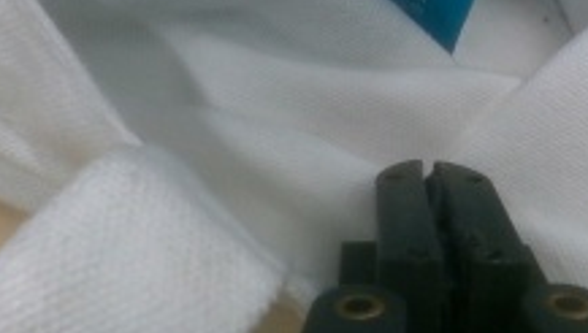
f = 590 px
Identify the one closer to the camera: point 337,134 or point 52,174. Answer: point 52,174
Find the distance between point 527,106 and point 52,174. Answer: around 0.096 meters
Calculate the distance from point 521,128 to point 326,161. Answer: around 0.044 meters
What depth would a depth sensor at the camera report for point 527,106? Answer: around 0.127 meters
